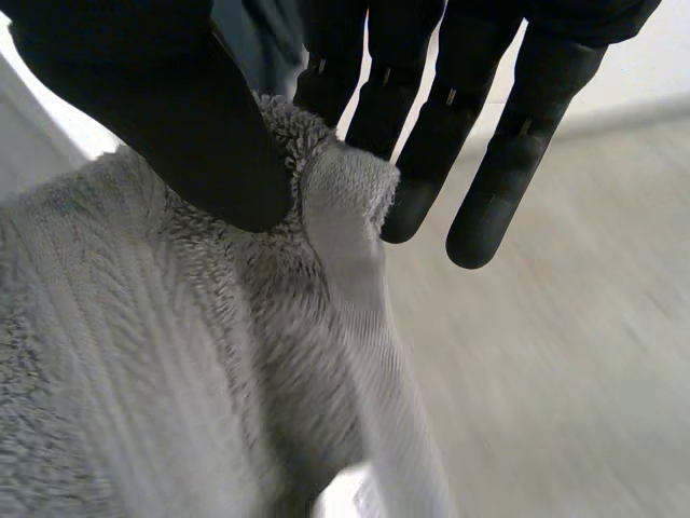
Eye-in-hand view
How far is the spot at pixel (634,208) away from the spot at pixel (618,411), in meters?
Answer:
0.355 m.
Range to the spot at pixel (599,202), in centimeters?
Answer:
72.5 cm.
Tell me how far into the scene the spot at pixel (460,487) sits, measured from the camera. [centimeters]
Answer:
51.4 cm.
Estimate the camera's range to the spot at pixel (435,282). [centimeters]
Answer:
70.6 cm.
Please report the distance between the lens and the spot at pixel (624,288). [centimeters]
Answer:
61.9 cm.
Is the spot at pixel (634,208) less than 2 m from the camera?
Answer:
Yes.
